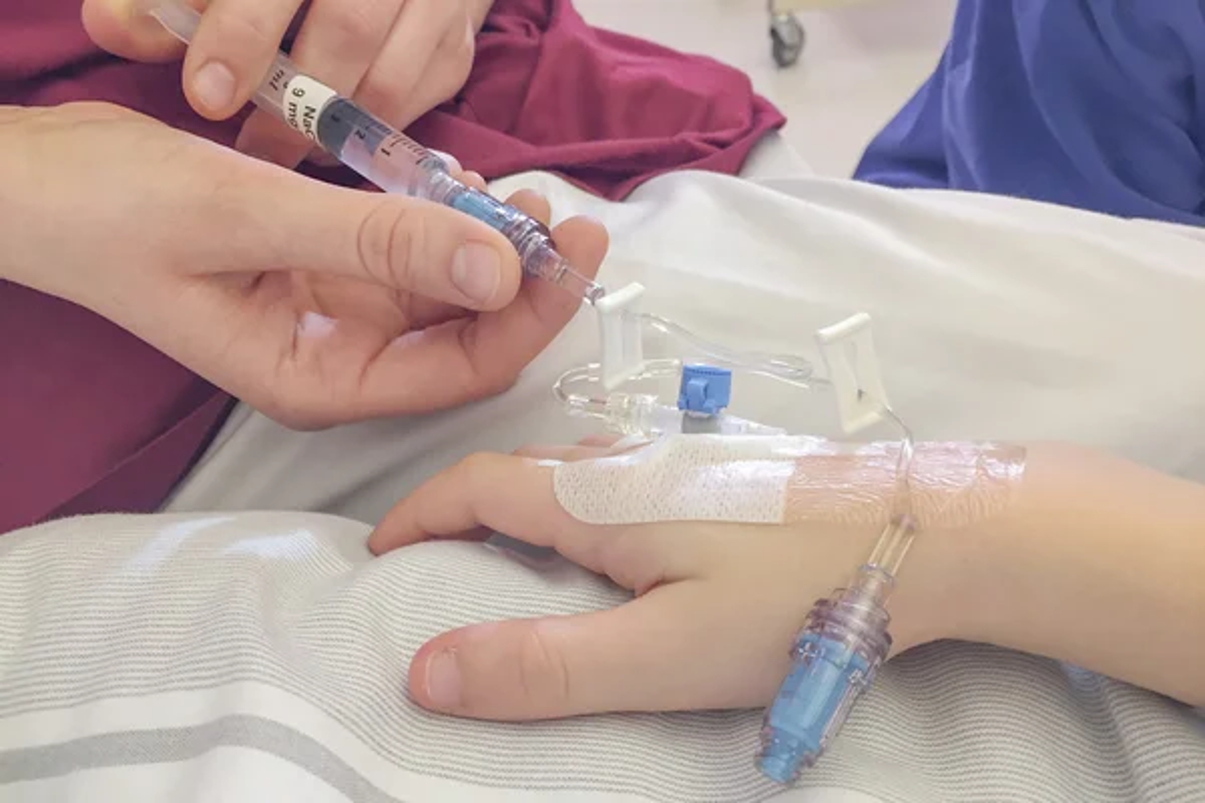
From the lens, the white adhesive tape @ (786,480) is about 321 mm away.
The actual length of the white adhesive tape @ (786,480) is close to 87 mm.
